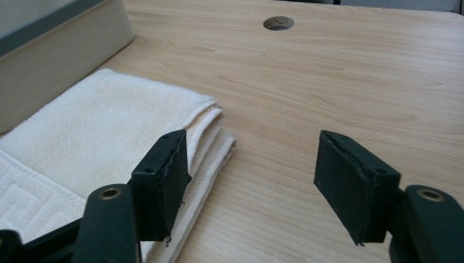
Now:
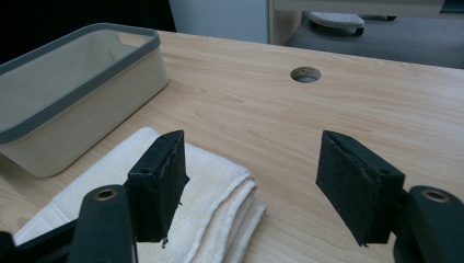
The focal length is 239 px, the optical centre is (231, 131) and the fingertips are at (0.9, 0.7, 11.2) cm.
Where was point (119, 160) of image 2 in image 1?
[73, 98]
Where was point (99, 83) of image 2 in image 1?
[48, 27]
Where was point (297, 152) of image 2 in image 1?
[269, 92]
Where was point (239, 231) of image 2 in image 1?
[205, 160]
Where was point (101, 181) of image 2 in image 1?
[51, 118]
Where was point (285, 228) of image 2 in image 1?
[256, 161]
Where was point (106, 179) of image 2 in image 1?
[58, 116]
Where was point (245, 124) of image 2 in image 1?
[216, 71]
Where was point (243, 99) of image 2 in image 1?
[214, 48]
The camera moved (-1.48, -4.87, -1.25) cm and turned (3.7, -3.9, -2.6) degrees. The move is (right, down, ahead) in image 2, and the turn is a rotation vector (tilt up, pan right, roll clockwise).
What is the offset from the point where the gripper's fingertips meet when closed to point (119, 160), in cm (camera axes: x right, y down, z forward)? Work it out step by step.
Match in image 1: (73, 98)
Lens distortion: small
Corrected for the turn = (73, 98) rotated by (-3.7, 3.9, 2.6) degrees = (98, 108)
Shift in y = 108 − 160 = -52 px
Pixels from centre = 108 − 131 = -23 px
Depth = (focal length × move down − pixels from centre × move ahead) / shift = (239 × (-4.87) − (-23) × (-1.25)) / (-52) = (-1163.93 − 28.75) / (-52) = -1192.68 / (-52) = 22.9 cm
Right of the camera = (x − centre x) × depth / focal length = (119 − 231) × 22.9 / 239 = -10.7 cm
Down from the camera = (y − centre y) × depth / focal length = (160 − 131) × 22.9 / 239 = 2.8 cm
From the fingertips = (right, down, depth) − fingertips = (-10.7, 2.8, 22.9) − (0.9, 0.7, 11.2) = (-11.6, 2.1, 11.7) cm
Between the fingers? no
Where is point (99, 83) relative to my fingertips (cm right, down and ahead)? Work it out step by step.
Match in image 1: (48, 27)
Lens distortion: small
Corrected for the turn = (48, 27) rotated by (-3.7, 3.9, 2.6) degrees = (81, 42)
Shift in y = 42 − 83 = -41 px
Pixels from centre = 42 − 131 = -89 px
Depth = (focal length × move down − pixels from centre × move ahead) / shift = (239 × (-4.87) − (-89) × (-1.25)) / (-41) = (-1163.93 − 111.25) / (-41) = -1275.18 / (-41) = 31.1 cm
Right of the camera ≈ -17.5 cm
Down from the camera ≈ -6.2 cm
From the fingertips = (right, down, depth) − fingertips = (-17.5, -6.2, 31.1) − (0.9, 0.7, 11.2) = (-18.4, -6.9, 19.9) cm
Between the fingers? no
